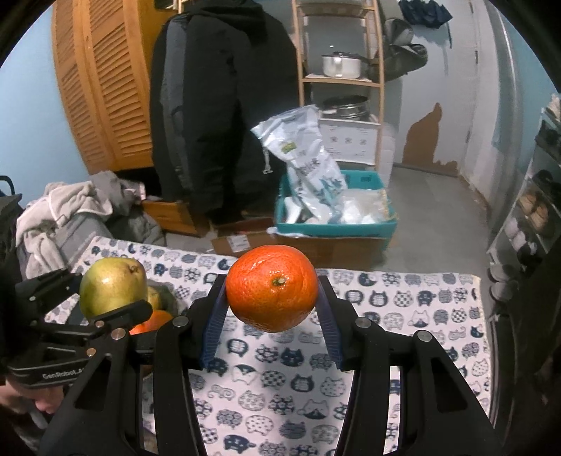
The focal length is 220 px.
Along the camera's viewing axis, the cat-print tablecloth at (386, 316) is 0.35m out.
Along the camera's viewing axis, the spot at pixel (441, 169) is 1.32m out.
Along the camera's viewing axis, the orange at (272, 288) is 0.09m out.
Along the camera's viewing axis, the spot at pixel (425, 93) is 1.00m out.
